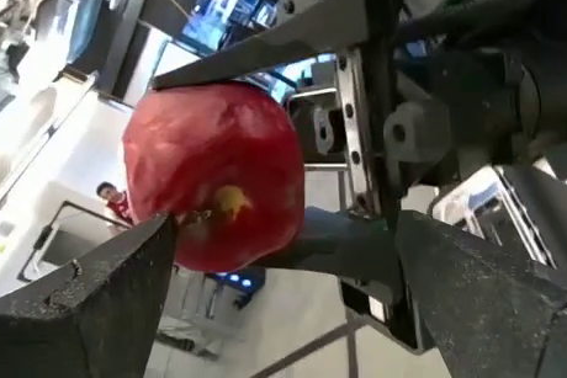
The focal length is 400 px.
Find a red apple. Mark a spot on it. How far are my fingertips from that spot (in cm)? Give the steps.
Where the fingertips would meet: at (286, 230), depth ≈ 11.0 cm
Red apple: at (213, 156), depth ≈ 11.7 cm
Forward = object depth - fingertip depth = 11.7 - 11.0 = 0.7 cm
Right of the fingertips ≈ -2.0 cm
Down from the fingertips ≈ -2.0 cm
Distance = sqrt(forward^2 + right^2 + down^2) = sqrt(0.7^2 + (-2.0)^2 + (-2.0)^2) = 2.9 cm
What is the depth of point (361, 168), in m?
0.149
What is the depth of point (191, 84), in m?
0.136
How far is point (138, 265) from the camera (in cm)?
7.9
